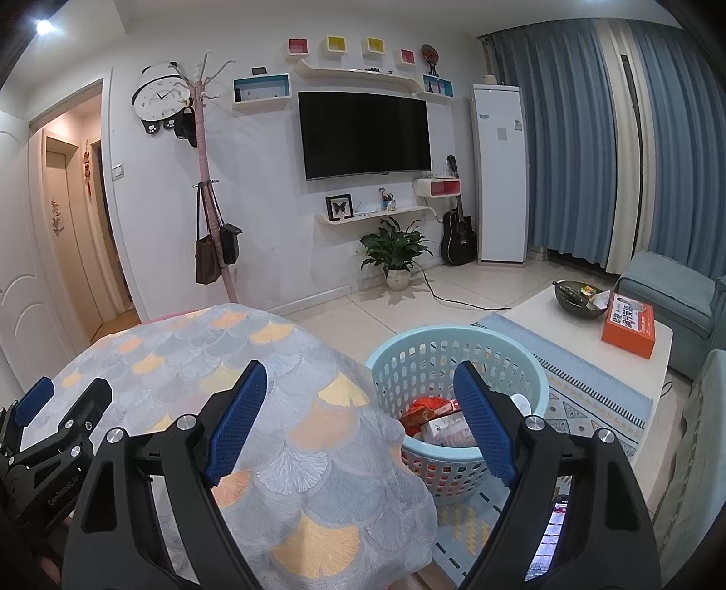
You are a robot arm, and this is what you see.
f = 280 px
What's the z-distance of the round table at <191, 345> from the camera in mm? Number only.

335

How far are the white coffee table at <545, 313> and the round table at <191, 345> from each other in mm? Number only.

1091

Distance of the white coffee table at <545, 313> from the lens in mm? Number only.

899

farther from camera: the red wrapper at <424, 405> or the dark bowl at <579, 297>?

dark bowl

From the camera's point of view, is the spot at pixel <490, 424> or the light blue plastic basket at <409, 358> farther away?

light blue plastic basket at <409, 358>

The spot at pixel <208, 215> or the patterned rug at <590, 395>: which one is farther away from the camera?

spot at pixel <208, 215>

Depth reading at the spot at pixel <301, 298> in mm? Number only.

1990

